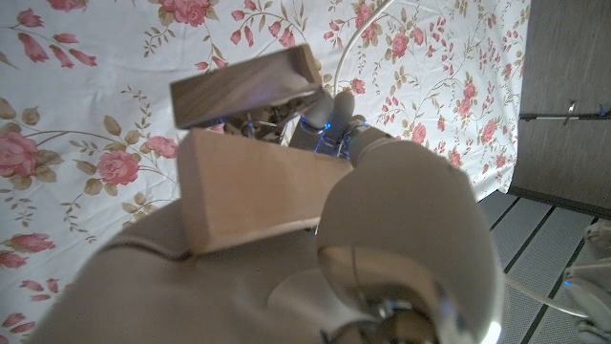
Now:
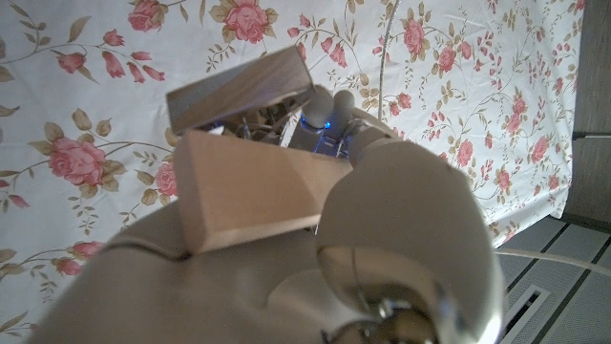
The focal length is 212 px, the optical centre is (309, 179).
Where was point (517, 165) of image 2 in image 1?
[468, 146]
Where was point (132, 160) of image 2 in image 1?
[68, 149]
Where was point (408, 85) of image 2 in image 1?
[361, 71]
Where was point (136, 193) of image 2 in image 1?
[78, 183]
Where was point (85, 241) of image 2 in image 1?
[24, 233]
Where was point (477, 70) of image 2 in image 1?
[430, 56]
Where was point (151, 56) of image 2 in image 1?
[77, 39]
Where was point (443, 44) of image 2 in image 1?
[395, 30]
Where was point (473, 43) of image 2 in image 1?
[425, 29]
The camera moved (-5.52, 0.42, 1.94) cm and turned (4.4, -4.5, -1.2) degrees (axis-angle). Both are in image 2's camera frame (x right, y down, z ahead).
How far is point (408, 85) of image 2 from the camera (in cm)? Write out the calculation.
Same point in image 1: (361, 71)
Lens distortion: small, but non-square pixels can throw off triangulation
Estimated depth ≈ 45.6 cm
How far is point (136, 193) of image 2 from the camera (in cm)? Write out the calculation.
Same point in image 1: (78, 183)
Lens distortion: small
Without the rotation = (78, 183) rotated by (-4.4, 4.5, 1.2) degrees = (111, 194)
Shift in x = 111 - 136 = -25 px
Pixels from centre = 111 - 309 = -198 px
Depth = (focal length · move right - pixels from centre · move ahead) / shift = (212 · (-5.52) - (-198) · 1.94) / (-25) = (-1170.24 - (-384.12)) / (-25) = -786.12 / (-25) = 31.4 cm
